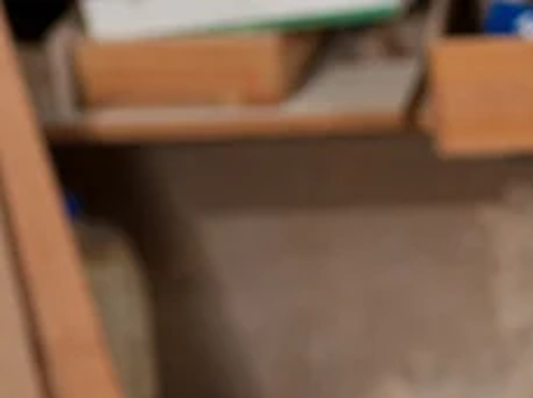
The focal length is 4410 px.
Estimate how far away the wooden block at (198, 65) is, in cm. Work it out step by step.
Edges: (74, 65), (313, 60)
Actual size: about 15.7 cm
Size in pixels = sqrt((313 - 74)^2 + (65 - 60)^2) = 239 px
Distance = focal length * actual size / size in pixels = 4410 * 15.7 / 239 = 289.7 cm
